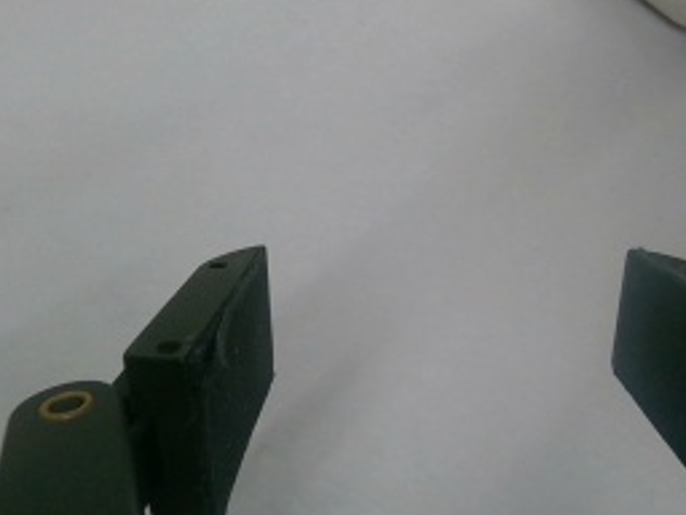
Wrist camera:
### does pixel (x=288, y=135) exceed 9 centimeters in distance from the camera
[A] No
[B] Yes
B

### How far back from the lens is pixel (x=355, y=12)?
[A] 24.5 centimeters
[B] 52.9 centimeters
A

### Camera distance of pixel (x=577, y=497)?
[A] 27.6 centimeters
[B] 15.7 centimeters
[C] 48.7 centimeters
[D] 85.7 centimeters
B

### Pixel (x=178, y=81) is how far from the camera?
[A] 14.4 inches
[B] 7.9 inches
B

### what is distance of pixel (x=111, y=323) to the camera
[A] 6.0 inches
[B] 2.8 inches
A

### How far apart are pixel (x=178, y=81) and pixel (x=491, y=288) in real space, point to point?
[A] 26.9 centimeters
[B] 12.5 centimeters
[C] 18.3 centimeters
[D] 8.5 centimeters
B

